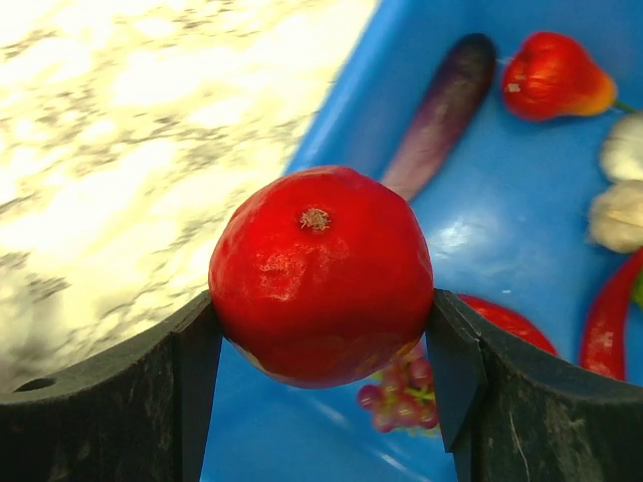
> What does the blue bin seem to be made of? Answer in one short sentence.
The blue bin seems to be made of plastic.
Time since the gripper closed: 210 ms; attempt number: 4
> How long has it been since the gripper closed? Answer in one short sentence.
It has been 210 ms since the gripper closed.
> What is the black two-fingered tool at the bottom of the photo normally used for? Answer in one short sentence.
It is normally used for gripping and picking up objects.
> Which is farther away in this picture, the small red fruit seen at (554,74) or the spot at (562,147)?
The spot at (562,147)
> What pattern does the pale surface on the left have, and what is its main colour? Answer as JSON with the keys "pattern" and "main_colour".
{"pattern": "mottled, like marble or granite", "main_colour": "cream"}
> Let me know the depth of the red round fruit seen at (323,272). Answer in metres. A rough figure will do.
Around 0.11 m
